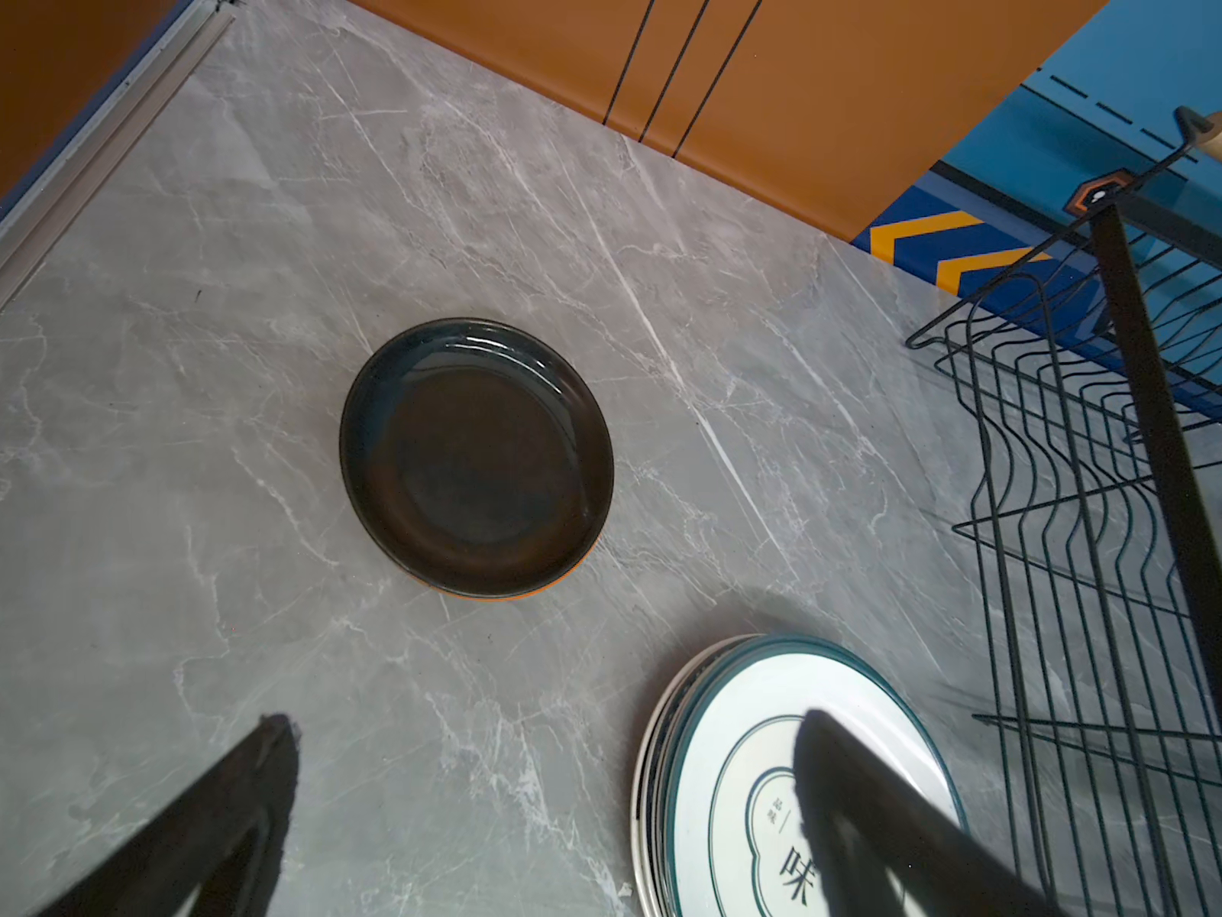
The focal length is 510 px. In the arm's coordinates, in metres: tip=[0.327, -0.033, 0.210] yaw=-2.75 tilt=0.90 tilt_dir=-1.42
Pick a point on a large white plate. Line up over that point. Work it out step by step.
Large white plate: pixel (742, 870)
Going straight down, the gripper lands at: (434, 706)
Error right in the picture ≈ 0.163 m
Error up in the picture ≈ -0.077 m
Picture right, in the arm's axes = (cos(yaw), sin(yaw)) = (cos(-2.75), sin(-2.75)) = (-0.924, -0.382)
Picture up, in the arm's axes = (-sin(yaw), cos(yaw)) = (0.382, -0.924)
Move = error right × picture right + error up × picture up = 0.163 × (-0.924, -0.382) + (-0.077) × (0.382, -0.924) = (-0.180, 0.009) m
New position = tip + move = (0.327, -0.033) + (-0.180, 0.009) = (0.147, -0.024) m
Distance to move = √((-0.180)² + 0.009²) = 0.180 m
Lined up to begin with (within 0.02 m)? 0.180 ≥ 0.02, so no
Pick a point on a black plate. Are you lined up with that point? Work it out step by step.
Black plate: pixel (472, 441)
Going straight down, the gripper lands at: (434, 706)
Error right in the picture ≈ 0.008 m
Error up in the picture ≈ 0.127 m
Picture right, in the arm's axes = (cos(yaw), sin(yaw)) = (cos(-2.75), sin(-2.75)) = (-0.924, -0.382)
Picture up, in the arm's axes = (-sin(yaw), cos(yaw)) = (0.382, -0.924)
Move = error right × picture right + error up × picture up = 0.008 × (-0.924, -0.382) + 0.127 × (0.382, -0.924) = (0.041, -0.120) m
New position = tip + move = (0.327, -0.033) + (0.041, -0.120) = (0.368, -0.153) m
Distance to move = √(0.041² + (-0.120)²) = 0.127 m
Lined up (within 0.02 m)? 0.127 ≥ 0.02, so no
